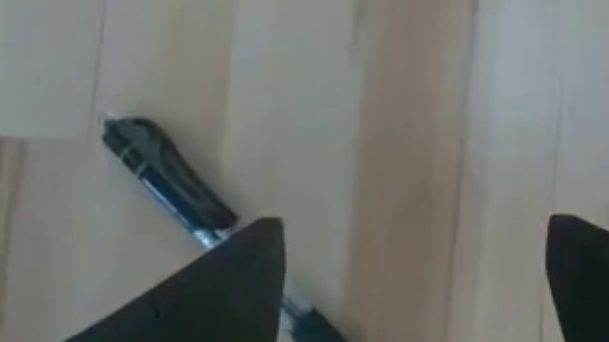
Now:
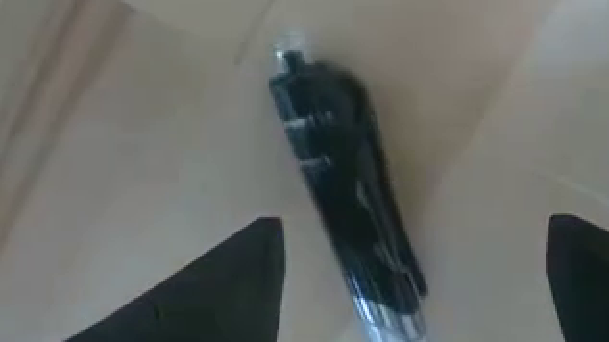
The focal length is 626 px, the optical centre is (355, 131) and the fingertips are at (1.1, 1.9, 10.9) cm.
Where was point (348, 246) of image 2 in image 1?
[181, 205]
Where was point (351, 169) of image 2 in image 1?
[164, 165]
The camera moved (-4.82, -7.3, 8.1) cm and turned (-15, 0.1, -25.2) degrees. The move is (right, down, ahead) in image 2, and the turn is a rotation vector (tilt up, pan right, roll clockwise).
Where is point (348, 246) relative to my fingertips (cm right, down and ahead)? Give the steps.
Same point in image 1: (181, 205)
Lens distortion: small
Without the rotation = (181, 205) rotated by (15, -0.1, 25.2) degrees = (197, -38)
Shift in y = -38 - 246 = -284 px
Pixels from centre = -38 - 131 = -169 px
Depth = (focal length * move down - pixels from centre * move ahead) / shift = (626 * (-7.3) - (-169) * 8.1) / (-284) = (-4569.8 - (-1368.9)) / (-284) = -3200.9 / (-284) = 11.3 cm
Right of the camera = (x - centre x) * depth / focal length = (348 - 355) * 11.3 / 626 = -0.1 cm
Down from the camera = (y - centre y) * depth / focal length = (246 - 131) * 11.3 / 626 = 2.1 cm
Offset = (right, down, depth) - fingertips = (-0.1, 2.1, 11.3) - (1.1, 1.9, 10.9) = (-1.2, 0.2, 0.4) cm
Is that point where the fingertips would close? yes
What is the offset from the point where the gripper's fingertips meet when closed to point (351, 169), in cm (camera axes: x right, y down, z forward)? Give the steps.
Same point in image 1: (164, 165)
Lens distortion: small
Without the rotation = (164, 165) rotated by (15, -0.1, 25.2) degrees = (196, -85)
Shift in y = -85 - 169 = -254 px
Pixels from centre = -85 - 131 = -216 px
Depth = (focal length * move down - pixels from centre * move ahead) / shift = (626 * (-7.3) - (-216) * 8.1) / (-254) = (-4569.8 - (-1749.6)) / (-254) = -2820.2 / (-254) = 11.1 cm
Right of the camera = (x - centre x) * depth / focal length = (351 - 355) * 11.1 / 626 = -0.1 cm
Down from the camera = (y - centre y) * depth / focal length = (169 - 131) * 11.1 / 626 = 0.7 cm
Offset = (right, down, depth) - fingertips = (-0.1, 0.7, 11.1) - (1.1, 1.9, 10.9) = (-1.2, -1.2, 0.2) cm
Is that point where the fingertips would close? maybe
